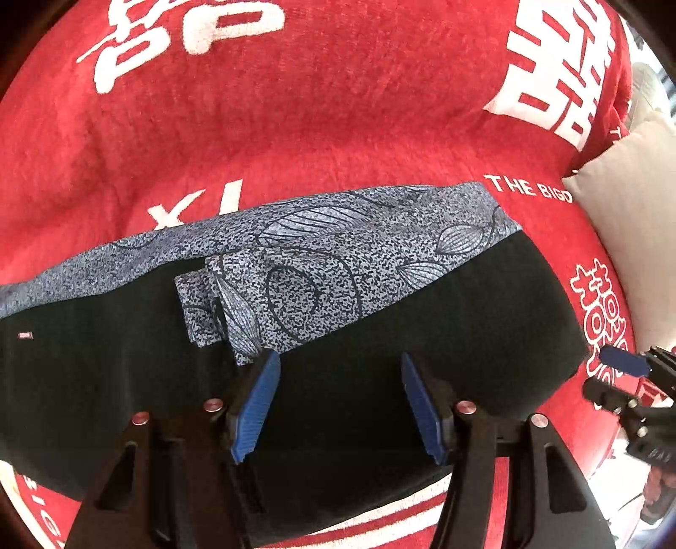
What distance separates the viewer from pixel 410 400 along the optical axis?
0.10 meters

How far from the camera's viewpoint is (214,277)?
112 millimetres

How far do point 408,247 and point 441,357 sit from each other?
0.06 metres

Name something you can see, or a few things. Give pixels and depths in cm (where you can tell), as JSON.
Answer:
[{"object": "pants", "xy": [486, 317], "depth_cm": 12.4}, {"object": "grey-blue leaf-patterned band", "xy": [338, 237]}, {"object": "red plush blanket", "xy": [296, 127], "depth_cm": 18.3}]

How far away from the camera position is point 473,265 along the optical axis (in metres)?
0.14

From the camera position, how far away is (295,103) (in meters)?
0.16

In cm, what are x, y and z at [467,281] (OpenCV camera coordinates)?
(7.2, -0.3, 13.4)

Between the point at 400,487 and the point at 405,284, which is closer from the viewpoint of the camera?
the point at 400,487

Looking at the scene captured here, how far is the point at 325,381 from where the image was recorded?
0.11 metres

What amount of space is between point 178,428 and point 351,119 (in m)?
0.23

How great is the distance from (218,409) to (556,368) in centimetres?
17.1

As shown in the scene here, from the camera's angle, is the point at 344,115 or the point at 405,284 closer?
the point at 405,284

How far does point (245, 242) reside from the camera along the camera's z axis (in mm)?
143

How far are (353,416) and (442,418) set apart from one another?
47mm

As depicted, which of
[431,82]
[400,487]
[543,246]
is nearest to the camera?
[400,487]

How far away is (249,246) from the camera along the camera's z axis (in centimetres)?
14.3

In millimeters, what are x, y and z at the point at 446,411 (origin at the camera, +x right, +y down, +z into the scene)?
(35, 40, 72)

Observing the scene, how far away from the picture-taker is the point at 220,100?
13.6cm
